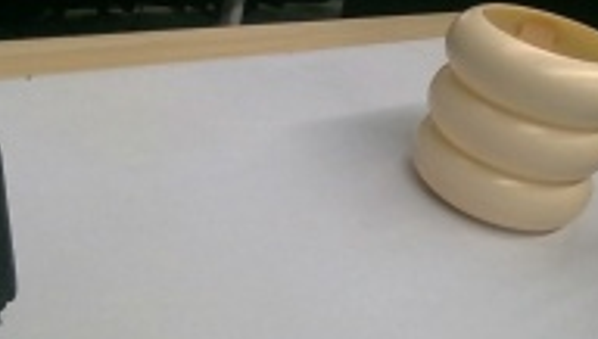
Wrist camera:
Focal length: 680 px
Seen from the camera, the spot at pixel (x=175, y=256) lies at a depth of 11.7 in.
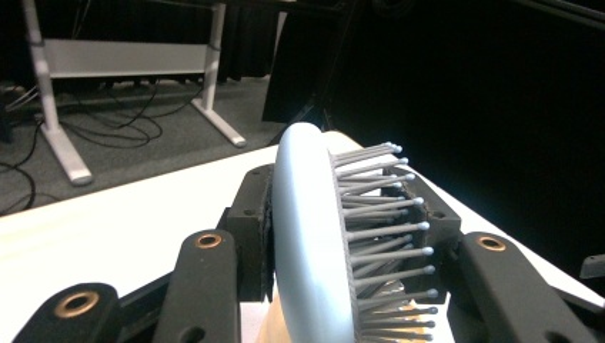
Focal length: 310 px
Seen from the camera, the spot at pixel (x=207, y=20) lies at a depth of 62.7 in.
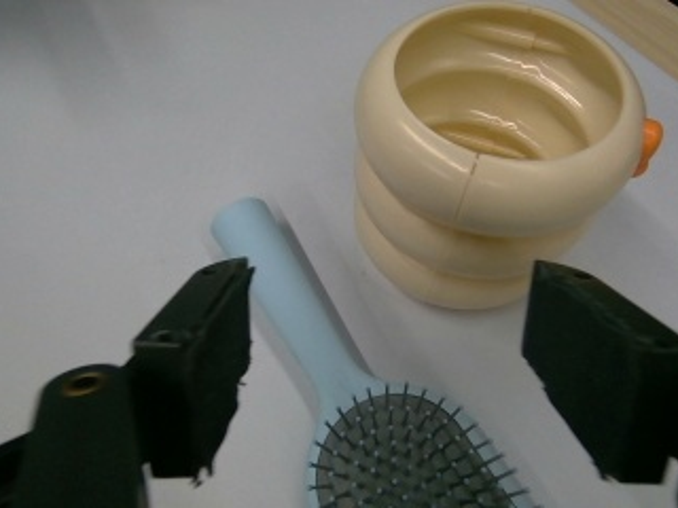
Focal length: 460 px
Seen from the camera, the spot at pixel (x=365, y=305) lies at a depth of 8.8 in.
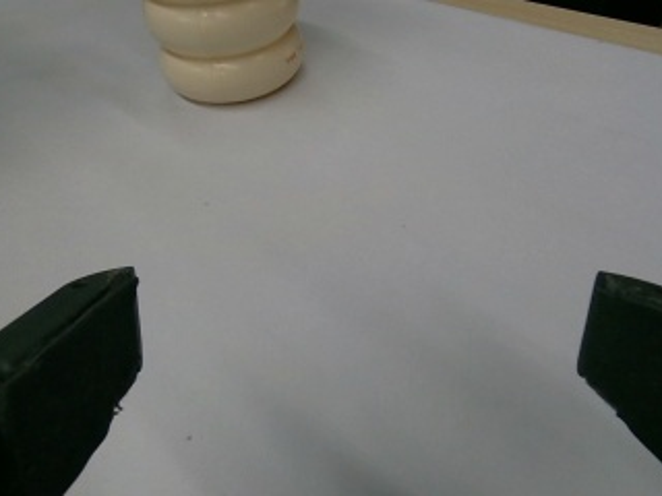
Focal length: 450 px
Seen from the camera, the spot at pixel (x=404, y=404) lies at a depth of 6.6 in.
